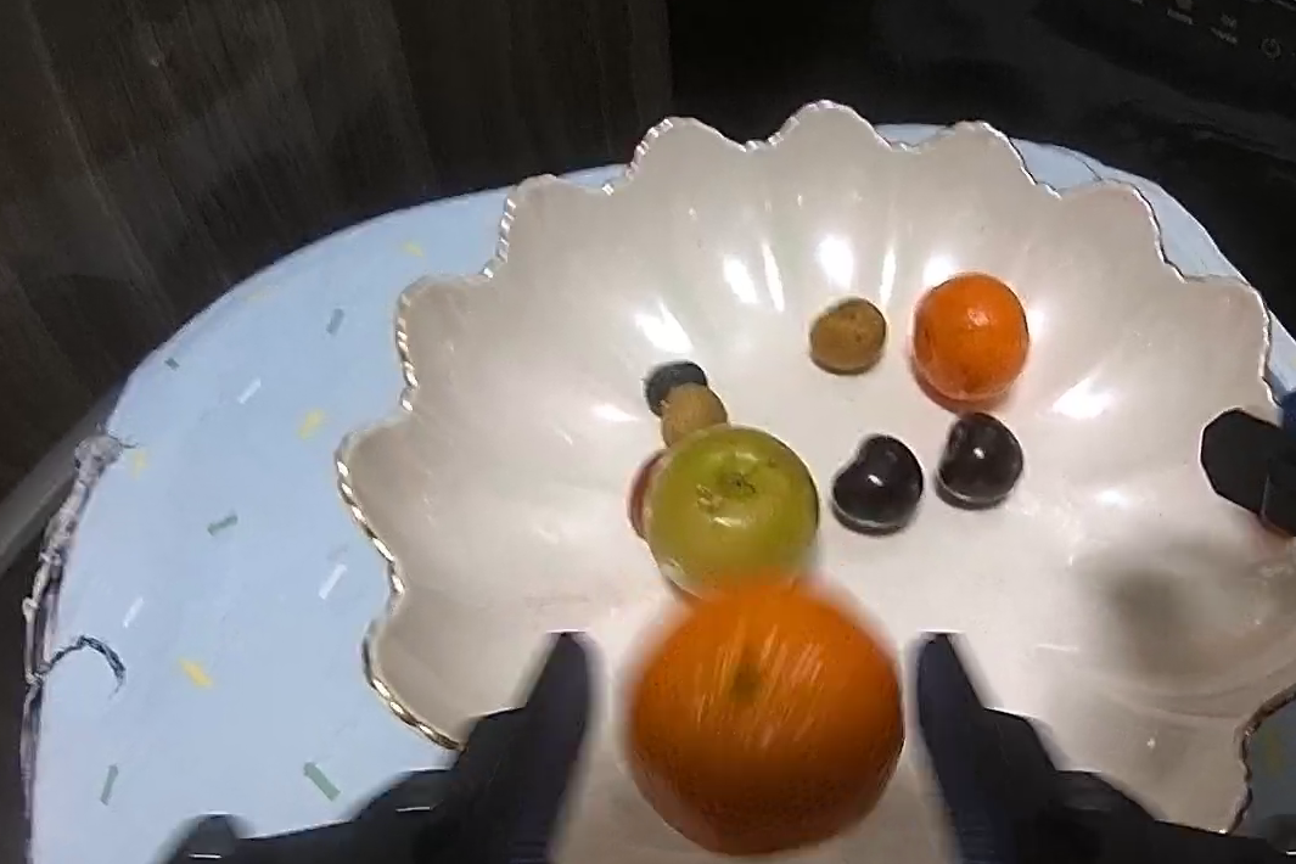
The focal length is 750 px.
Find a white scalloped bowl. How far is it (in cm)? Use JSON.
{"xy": [1163, 679], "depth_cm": 17.9}
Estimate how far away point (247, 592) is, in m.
0.224
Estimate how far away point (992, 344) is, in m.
0.236
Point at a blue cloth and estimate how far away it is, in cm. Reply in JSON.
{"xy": [214, 557], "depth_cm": 23.1}
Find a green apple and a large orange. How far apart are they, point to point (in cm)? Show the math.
Green apple: at (738, 505), depth ≈ 18.9 cm
Large orange: at (768, 716), depth ≈ 9.1 cm
Difference across the image ≈ 2.2 cm
Depth difference = 18.9 - 9.1 = 9.8 cm
Distance = √(difference across the image² + depth difference²) = √(2.2² + 9.8²) = 10.0 cm
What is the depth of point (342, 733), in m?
0.197
